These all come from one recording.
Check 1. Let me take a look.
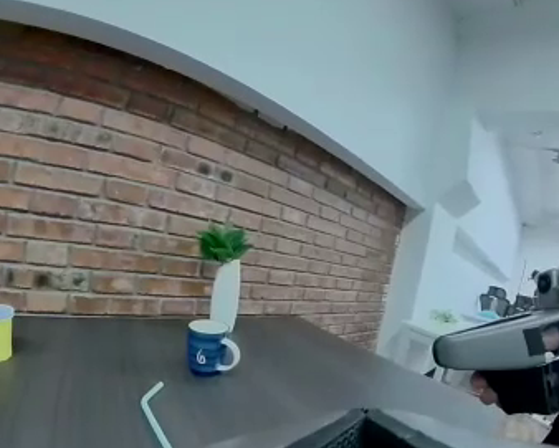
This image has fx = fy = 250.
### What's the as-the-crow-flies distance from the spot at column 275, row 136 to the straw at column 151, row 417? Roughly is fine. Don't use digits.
eight hundred seventy-three millimetres

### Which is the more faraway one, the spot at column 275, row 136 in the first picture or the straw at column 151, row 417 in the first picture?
the spot at column 275, row 136 in the first picture

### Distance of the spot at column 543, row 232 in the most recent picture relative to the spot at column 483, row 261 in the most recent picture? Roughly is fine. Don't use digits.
two thousand five hundred twenty-two millimetres

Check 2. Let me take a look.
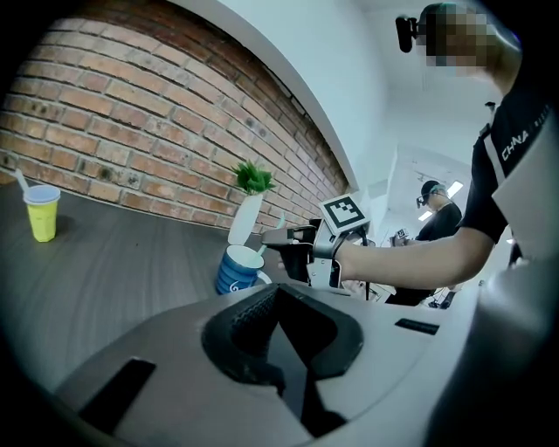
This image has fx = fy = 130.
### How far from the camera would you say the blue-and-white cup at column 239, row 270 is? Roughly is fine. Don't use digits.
two hundred two millimetres

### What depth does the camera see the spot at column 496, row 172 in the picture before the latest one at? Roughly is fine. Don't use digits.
two thousand two hundred fifty-six millimetres

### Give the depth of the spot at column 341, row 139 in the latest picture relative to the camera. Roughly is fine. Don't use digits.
six hundred fifty-three millimetres

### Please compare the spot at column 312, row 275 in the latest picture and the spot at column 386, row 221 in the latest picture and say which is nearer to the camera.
the spot at column 312, row 275 in the latest picture

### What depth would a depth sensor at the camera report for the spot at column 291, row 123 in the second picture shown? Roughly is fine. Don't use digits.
five hundred sixty millimetres

